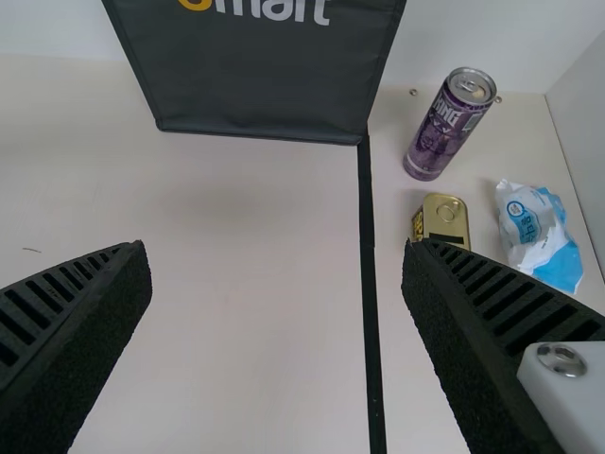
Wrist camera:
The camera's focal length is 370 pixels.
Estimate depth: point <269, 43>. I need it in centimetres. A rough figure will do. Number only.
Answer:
39
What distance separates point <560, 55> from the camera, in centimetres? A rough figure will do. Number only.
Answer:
54
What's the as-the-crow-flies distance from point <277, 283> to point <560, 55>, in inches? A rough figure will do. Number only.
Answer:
21
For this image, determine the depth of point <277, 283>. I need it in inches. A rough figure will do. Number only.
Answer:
17
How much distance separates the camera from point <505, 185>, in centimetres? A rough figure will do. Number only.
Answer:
48
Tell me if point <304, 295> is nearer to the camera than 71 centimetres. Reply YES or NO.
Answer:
YES
